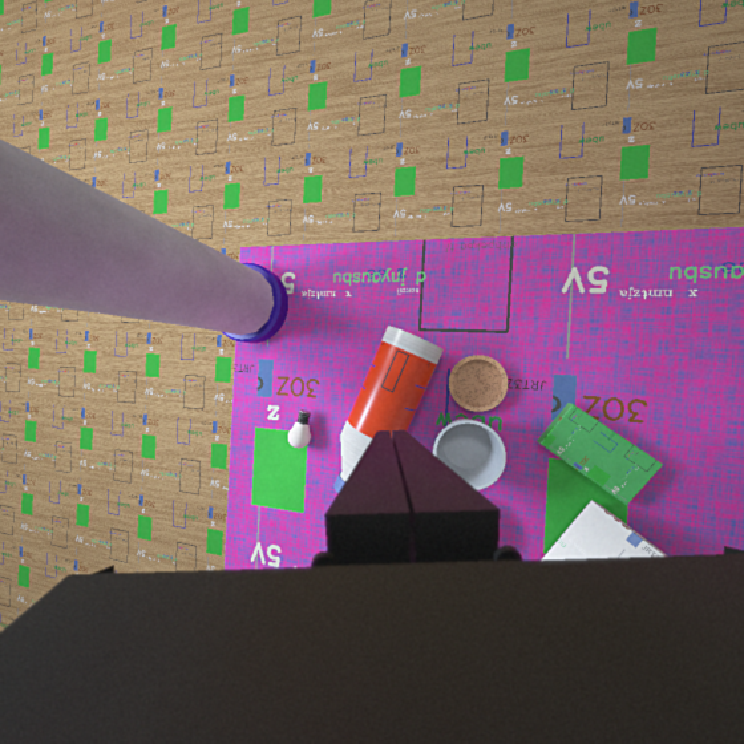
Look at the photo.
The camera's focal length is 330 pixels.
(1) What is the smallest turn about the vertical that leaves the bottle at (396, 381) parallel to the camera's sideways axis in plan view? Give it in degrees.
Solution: 66 degrees
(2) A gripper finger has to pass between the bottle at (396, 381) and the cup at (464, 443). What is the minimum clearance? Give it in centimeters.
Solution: 2.9 centimetres
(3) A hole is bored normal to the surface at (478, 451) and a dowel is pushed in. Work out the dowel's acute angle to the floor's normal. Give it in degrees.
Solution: 0 degrees
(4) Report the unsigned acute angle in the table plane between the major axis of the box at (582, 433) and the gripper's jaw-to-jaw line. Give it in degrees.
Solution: 38 degrees
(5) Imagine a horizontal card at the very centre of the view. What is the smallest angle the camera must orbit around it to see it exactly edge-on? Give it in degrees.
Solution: 76 degrees
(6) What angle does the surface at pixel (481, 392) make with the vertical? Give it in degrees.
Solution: 90 degrees
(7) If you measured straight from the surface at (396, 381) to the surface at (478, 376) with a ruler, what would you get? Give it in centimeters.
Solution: 9.2 centimetres
